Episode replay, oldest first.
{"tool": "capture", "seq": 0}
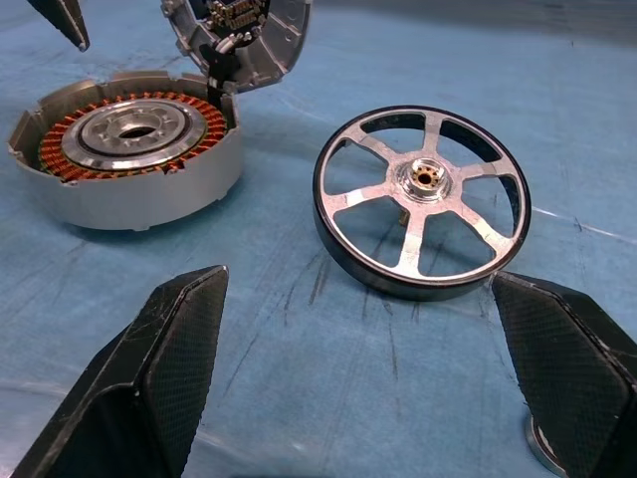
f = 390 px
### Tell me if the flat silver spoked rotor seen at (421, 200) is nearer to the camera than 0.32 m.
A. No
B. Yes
B.

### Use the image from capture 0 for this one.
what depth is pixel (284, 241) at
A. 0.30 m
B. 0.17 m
B.

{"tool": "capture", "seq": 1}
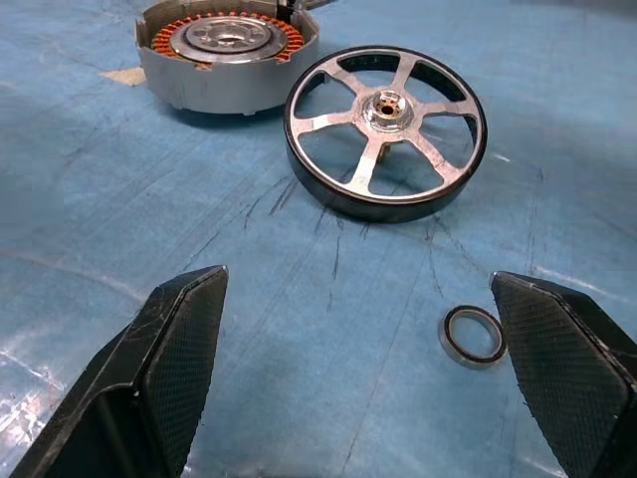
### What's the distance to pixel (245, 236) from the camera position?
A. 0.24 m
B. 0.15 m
B.

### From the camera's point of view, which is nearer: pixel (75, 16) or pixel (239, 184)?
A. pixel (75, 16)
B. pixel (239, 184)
B.

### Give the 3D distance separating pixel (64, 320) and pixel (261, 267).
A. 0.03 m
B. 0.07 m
B.

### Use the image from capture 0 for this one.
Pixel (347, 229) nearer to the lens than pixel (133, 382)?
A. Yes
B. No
B.

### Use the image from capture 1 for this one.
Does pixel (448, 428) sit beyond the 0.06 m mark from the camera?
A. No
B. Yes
B.

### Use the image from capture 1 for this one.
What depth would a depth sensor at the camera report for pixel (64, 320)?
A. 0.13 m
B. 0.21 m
A.

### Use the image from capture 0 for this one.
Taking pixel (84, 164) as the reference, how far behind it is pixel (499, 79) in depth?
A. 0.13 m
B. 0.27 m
A.

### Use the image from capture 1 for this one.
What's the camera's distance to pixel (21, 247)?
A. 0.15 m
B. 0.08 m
A.

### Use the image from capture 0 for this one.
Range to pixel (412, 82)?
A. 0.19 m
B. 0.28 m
B.

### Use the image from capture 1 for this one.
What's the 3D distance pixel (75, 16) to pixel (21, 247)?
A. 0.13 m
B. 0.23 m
B.

